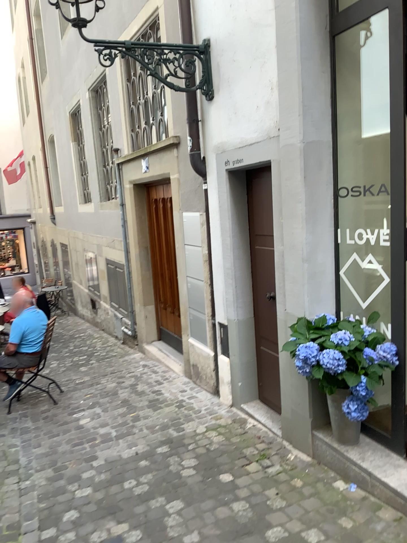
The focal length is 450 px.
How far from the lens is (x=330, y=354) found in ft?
7.95

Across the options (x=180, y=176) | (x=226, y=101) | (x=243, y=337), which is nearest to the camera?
(x=226, y=101)

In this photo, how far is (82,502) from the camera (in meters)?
2.72

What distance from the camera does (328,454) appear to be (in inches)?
106

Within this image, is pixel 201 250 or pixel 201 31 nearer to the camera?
pixel 201 31

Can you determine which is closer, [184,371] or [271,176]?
[271,176]

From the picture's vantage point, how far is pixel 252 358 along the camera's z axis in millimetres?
3697

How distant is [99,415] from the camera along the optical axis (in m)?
4.06

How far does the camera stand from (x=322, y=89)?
103 inches

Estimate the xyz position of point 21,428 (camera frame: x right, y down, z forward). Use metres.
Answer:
(-1.64, 1.42, 4.04)

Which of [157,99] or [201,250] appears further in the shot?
[157,99]

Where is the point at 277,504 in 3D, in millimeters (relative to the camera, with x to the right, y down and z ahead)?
(395, 1263, 2424)

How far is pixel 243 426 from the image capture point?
3480 millimetres

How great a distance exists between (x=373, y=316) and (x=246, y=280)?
48.2 inches

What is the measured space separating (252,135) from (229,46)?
0.69 m

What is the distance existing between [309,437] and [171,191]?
2.76 meters

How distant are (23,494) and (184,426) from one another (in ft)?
4.09

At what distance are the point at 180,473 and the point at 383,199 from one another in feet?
7.26

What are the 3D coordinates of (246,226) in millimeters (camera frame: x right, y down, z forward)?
(325, -335, 3521)

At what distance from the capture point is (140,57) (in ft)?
10.9

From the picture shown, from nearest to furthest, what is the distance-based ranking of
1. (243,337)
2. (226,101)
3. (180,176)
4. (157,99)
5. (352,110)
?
(352,110), (226,101), (243,337), (180,176), (157,99)

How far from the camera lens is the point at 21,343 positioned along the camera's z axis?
4.54 meters

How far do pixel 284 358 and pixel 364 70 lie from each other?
1.89 metres
